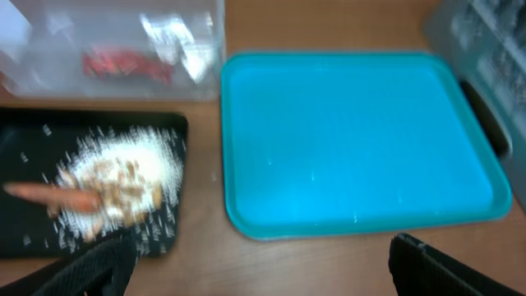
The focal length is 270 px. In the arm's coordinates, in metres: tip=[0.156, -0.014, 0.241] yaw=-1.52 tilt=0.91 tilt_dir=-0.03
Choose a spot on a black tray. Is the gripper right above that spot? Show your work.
Black tray: pixel (26, 222)
Where the gripper would land: (239, 266)
Offset right in the image ≈ -0.256 m
Offset up in the image ≈ 0.045 m
Image right, in the arm's axes = (cos(yaw), sin(yaw)) = (cos(-1.52), sin(-1.52)) = (0.051, -0.999)
Image up, in the arm's axes = (-sin(yaw), cos(yaw)) = (0.999, 0.051)
Move = offset right × image right + offset up × image up = -0.256 × (0.051, -0.999) + 0.045 × (0.999, 0.051) = (0.032, 0.258) m
Target = tip + move = (0.156, -0.014) + (0.032, 0.258) = (0.188, 0.244) m
Length of the move = √(0.032² + 0.258²) = 0.260 m
Lined up (within 0.02 m)? 0.260 ≥ 0.02, so no
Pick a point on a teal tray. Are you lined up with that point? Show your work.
Teal tray: pixel (358, 156)
Where the gripper would land: (239, 266)
Offset right in the image ≈ 0.172 m
Offset up in the image ≈ 0.152 m
Image right, in the arm's axes = (cos(yaw), sin(yaw)) = (cos(-1.52), sin(-1.52)) = (0.051, -0.999)
Image up, in the arm's axes = (-sin(yaw), cos(yaw)) = (0.999, 0.051)
Move = offset right × image right + offset up × image up = 0.172 × (0.051, -0.999) + 0.152 × (0.999, 0.051) = (0.161, -0.164) m
Target = tip + move = (0.156, -0.014) + (0.161, -0.164) = (0.317, -0.178) m
Length of the move = √(0.161² + (-0.164)²) = 0.230 m
Lined up (within 0.02 m)? 0.230 ≥ 0.02, so no
